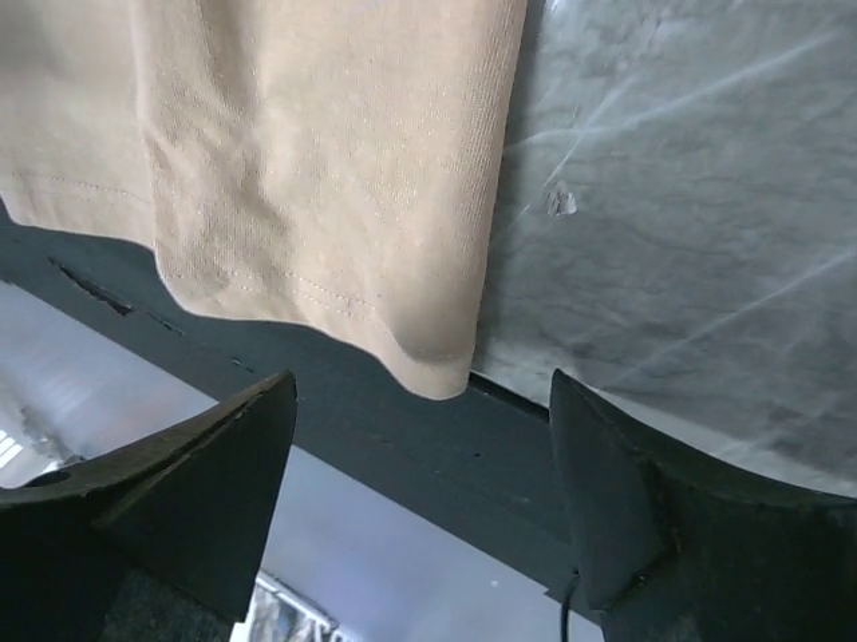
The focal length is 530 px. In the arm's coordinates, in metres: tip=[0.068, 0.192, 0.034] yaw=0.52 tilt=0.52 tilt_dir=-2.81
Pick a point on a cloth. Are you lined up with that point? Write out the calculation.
Cloth: at (299, 153)
Where the gripper would land: (443, 353)
Gap right in the picture: about -0.052 m
Gap up in the picture: about 0.047 m
Picture right, in the arm's axes = (cos(yaw), sin(yaw)) = (cos(0.52), sin(0.52)) = (0.868, 0.497)
Picture up, in the arm's axes = (-sin(yaw), cos(yaw)) = (-0.497, 0.868)
Move = gap right * picture right + gap up * picture up = -0.052 * (0.868, 0.497) + 0.047 * (-0.497, 0.868) = (-0.068, 0.015) m
Goal = tip + move = (0.068, 0.192) + (-0.068, 0.015) = (0.000, 0.207) m
Length of the move = sqrt((-0.068)^2 + 0.015^2) = 0.070 m
Lined up (within 0.02 m)? 0.070 >= 0.02, so no
